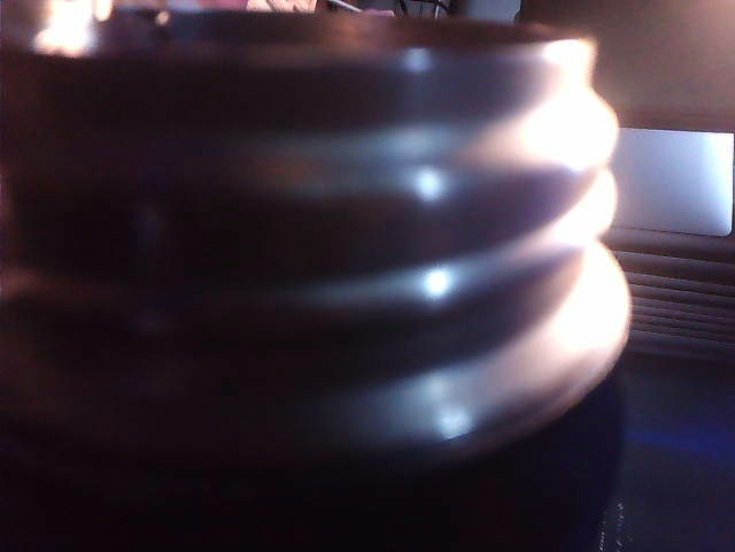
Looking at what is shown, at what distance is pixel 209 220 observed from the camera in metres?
0.205

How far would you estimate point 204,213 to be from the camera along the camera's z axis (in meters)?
0.205

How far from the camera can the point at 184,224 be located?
0.672ft

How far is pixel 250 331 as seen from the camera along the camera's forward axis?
20.7 cm

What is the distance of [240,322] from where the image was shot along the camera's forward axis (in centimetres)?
20.7

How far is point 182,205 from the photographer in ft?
0.670

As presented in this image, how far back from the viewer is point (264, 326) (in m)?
0.207
